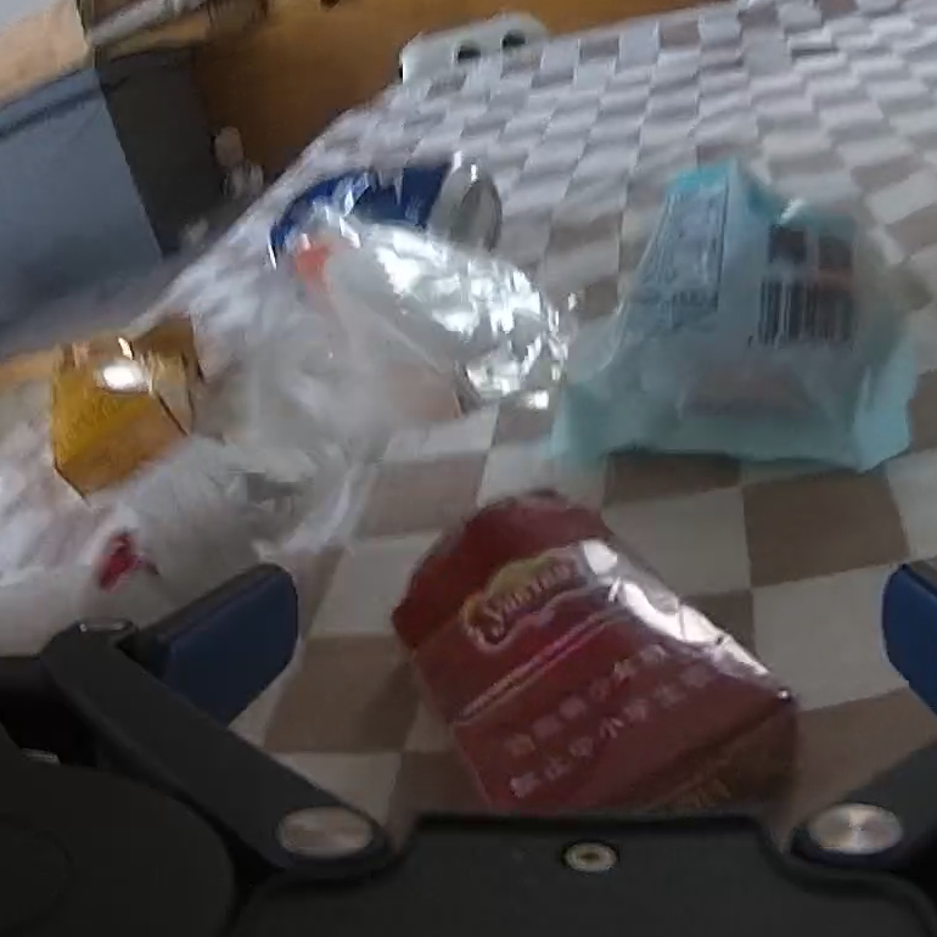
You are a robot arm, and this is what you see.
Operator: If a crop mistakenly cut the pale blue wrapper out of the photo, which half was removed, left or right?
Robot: Right.
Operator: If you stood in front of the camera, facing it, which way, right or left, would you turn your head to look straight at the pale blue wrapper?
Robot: Left.
